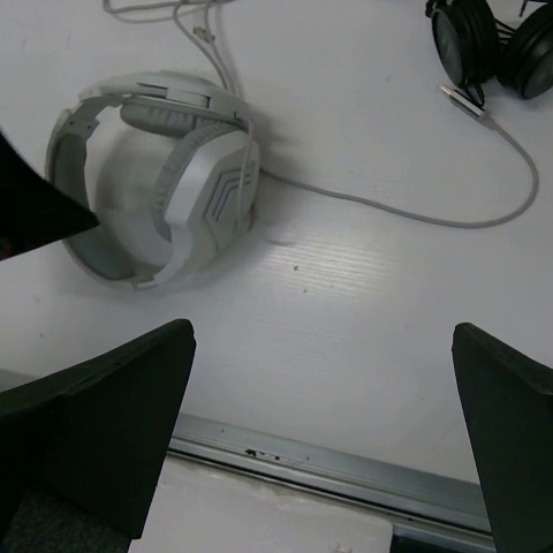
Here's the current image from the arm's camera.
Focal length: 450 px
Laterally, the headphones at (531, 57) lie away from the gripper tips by 6 inches to the right.
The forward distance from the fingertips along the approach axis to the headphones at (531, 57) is 10 inches.
